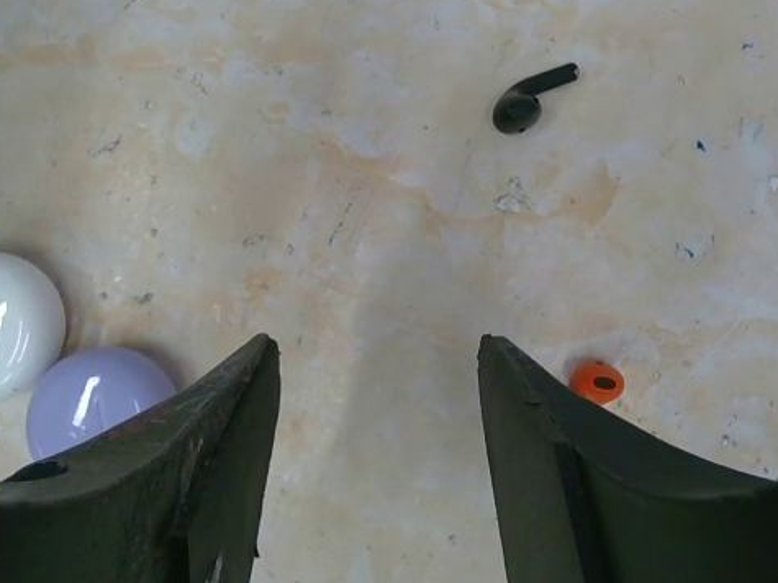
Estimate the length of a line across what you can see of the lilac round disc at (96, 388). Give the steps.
Real span ≈ 4.4 cm
Opposite edges: (27, 423), (151, 361)
Span in pixels = √((151 − 27)² + (423 − 361)²) = 139 px
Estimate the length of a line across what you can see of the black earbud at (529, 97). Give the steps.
Real span ≈ 3.0 cm
Opposite edges: (498, 129), (562, 66)
Span in pixels = √((562 − 498)² + (129 − 66)²) = 90 px
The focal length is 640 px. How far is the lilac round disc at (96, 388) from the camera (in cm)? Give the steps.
Depth = focal length × real span / span in pixels = 640 × 4.4 / 139 = 20.3 cm
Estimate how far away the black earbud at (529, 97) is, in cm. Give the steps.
Depth = focal length × real span / span in pixels = 640 × 3.0 / 90 = 21.3 cm
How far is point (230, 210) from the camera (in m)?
0.217
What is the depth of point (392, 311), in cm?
21.2
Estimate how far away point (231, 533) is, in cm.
10.1
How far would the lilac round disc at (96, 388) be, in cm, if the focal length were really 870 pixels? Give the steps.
Depth = focal length × real span / span in pixels = 870 × 4.4 / 139 = 27.5 cm
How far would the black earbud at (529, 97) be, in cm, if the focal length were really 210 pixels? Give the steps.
Depth = focal length × real span / span in pixels = 210 × 3.0 / 90 = 7.0 cm
